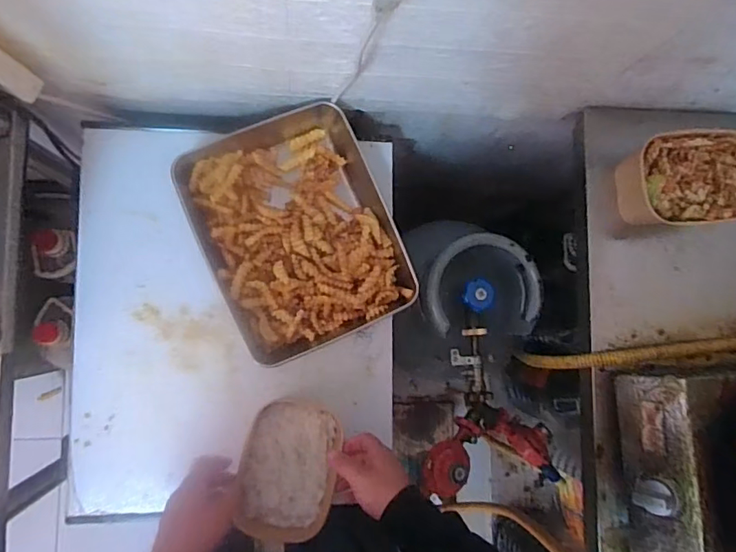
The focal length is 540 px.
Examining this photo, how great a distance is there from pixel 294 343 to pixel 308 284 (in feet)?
0.265

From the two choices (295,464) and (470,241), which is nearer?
(295,464)

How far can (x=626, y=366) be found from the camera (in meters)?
0.712

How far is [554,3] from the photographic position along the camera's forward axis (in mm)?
516

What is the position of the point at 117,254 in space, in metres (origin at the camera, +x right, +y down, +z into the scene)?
(-0.335, -0.029, 0.717)

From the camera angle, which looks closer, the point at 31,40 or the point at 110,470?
the point at 31,40

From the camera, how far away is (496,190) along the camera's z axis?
110.8 centimetres

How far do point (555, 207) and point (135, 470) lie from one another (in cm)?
81.4

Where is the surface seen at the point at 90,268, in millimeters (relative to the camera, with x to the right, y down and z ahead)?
(-368, -10, 709)

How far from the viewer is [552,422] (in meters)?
1.108

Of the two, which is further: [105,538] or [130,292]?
[105,538]

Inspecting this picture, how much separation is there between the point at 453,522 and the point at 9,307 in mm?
576

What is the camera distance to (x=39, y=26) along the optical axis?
0.582 metres

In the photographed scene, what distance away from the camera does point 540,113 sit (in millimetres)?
782

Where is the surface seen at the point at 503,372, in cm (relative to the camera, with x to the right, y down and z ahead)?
(33.4, 23.9, 132.4)

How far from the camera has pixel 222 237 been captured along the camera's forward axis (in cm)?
71.0

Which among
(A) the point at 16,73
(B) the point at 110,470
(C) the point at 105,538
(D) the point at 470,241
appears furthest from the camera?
(C) the point at 105,538

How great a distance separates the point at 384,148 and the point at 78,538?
1.273m

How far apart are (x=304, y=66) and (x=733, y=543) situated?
76.0 centimetres

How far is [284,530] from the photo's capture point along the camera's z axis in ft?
2.145

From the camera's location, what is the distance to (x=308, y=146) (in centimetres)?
75.2

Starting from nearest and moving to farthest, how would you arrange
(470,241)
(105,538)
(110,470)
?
(110,470) < (470,241) < (105,538)

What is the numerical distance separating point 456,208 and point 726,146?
59.4 cm
